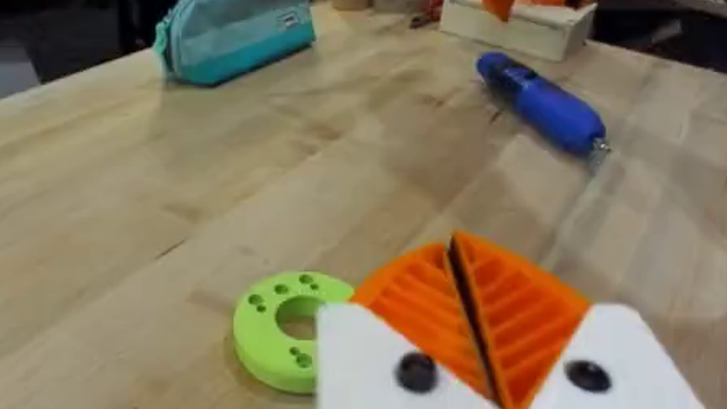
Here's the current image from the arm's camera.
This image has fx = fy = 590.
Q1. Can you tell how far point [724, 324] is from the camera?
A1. 42cm

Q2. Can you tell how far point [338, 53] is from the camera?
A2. 73cm

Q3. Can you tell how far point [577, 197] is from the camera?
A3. 53cm

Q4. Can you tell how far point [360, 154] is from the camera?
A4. 55cm

